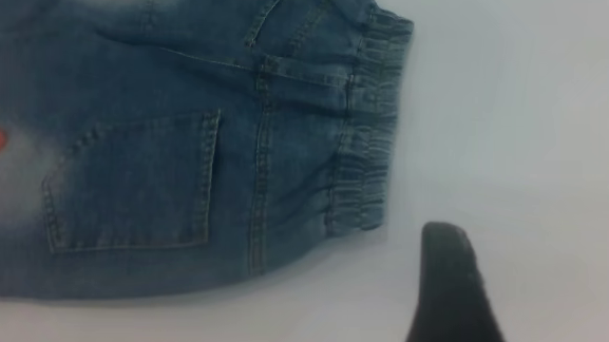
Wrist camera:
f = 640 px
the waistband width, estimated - 3.8 centimeters.
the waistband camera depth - 51.6 centimeters.
